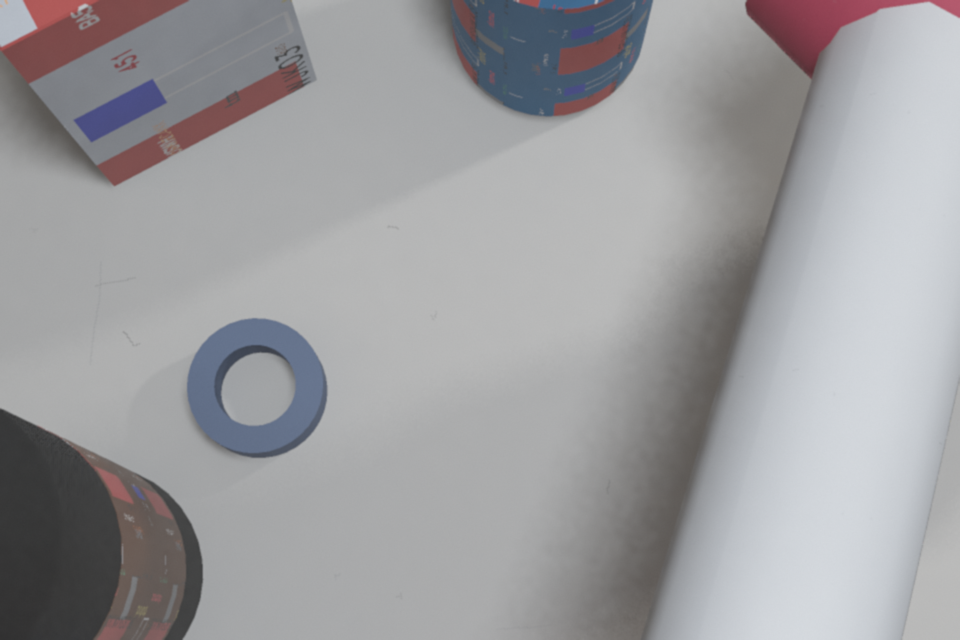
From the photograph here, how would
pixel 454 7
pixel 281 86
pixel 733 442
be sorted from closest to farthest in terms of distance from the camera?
pixel 733 442
pixel 454 7
pixel 281 86

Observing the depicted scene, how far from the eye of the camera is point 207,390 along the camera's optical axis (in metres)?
0.699

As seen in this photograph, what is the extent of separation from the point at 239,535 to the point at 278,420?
0.165 ft

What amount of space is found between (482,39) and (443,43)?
7.6cm

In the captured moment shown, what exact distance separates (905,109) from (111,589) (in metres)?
0.273

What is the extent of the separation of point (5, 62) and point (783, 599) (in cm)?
47.0

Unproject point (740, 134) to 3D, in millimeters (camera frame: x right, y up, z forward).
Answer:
(107, 76, 735)

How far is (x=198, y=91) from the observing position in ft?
2.244

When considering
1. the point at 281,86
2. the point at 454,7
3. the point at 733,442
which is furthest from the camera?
the point at 281,86

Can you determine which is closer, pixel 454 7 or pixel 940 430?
pixel 940 430

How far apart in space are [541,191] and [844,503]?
0.343 m

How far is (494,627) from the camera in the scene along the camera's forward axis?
0.700 m

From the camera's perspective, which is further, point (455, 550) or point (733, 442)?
point (455, 550)

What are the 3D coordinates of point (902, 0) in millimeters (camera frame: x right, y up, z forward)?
(116, 88, 490)

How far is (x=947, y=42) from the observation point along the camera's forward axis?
1.578 ft

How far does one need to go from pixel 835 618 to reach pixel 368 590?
1.101 ft

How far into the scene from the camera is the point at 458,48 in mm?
724

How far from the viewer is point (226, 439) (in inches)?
27.37

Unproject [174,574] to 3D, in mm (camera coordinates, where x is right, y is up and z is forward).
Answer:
(-110, -91, 641)

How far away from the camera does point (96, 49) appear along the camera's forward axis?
602 millimetres

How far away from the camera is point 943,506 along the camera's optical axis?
707mm

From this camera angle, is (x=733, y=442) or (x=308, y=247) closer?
(x=733, y=442)

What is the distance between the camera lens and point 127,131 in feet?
2.245
